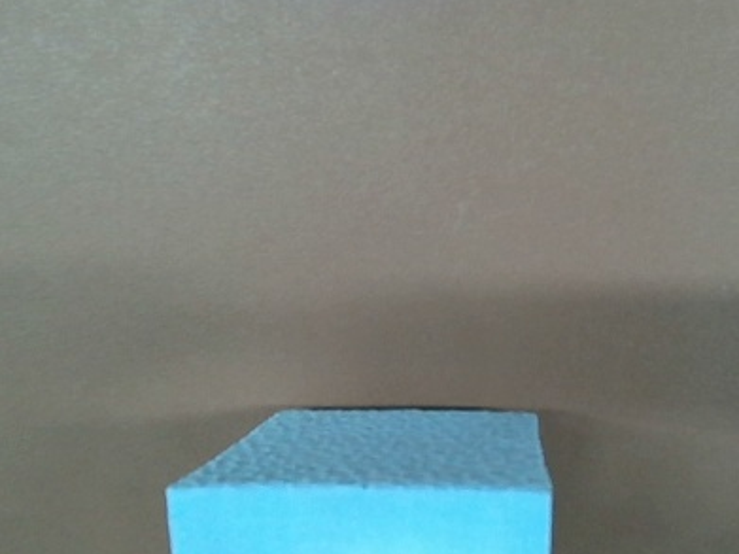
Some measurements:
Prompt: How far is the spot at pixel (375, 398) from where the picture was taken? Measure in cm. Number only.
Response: 17.8

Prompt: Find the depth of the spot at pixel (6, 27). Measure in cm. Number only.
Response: 17.9

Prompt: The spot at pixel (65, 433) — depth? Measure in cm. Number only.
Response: 18.9

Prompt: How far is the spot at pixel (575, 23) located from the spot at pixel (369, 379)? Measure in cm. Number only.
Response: 9.5

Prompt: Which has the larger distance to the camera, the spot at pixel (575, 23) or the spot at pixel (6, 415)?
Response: spot at pixel (6, 415)

